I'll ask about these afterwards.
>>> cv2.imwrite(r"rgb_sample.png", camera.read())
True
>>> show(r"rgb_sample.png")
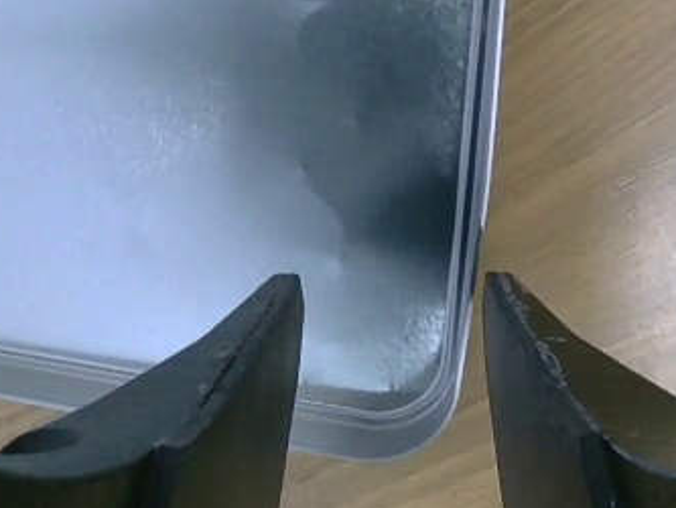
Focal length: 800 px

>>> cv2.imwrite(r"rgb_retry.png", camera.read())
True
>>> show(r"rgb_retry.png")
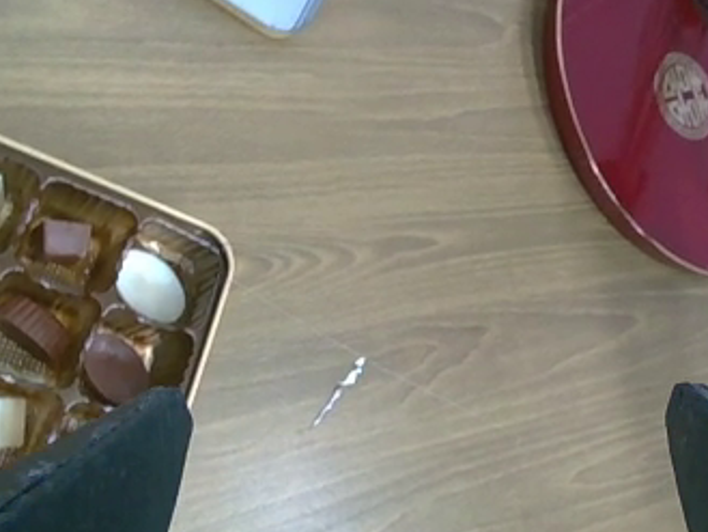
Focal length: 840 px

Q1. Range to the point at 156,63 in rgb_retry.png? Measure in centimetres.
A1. Roughly 46.1 centimetres.

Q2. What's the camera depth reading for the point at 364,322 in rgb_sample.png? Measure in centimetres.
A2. Roughly 17.5 centimetres.

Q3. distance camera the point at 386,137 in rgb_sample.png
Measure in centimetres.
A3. Roughly 16.0 centimetres.

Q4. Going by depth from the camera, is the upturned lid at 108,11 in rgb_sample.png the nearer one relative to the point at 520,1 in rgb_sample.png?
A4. No.

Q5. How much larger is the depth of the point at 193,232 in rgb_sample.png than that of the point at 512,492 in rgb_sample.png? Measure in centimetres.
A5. Roughly 5.8 centimetres.

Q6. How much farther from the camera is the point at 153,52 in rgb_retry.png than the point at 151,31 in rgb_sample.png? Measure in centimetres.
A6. 29.6 centimetres.

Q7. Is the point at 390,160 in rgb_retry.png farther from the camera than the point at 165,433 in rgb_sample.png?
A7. Yes.

